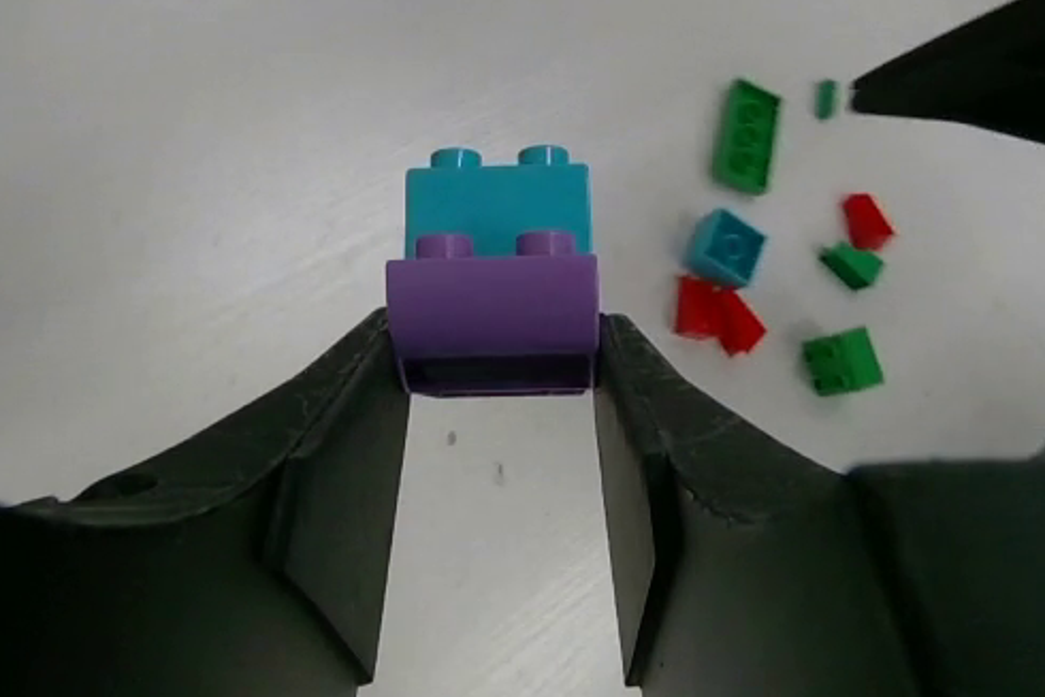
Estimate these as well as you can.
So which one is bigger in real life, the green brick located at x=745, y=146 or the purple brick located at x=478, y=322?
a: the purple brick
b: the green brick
b: the green brick
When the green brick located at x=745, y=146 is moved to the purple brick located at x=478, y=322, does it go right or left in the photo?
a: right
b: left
b: left
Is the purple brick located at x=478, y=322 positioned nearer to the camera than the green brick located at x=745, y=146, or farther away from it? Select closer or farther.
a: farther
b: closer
b: closer
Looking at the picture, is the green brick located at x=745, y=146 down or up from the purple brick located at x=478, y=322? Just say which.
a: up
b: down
a: up
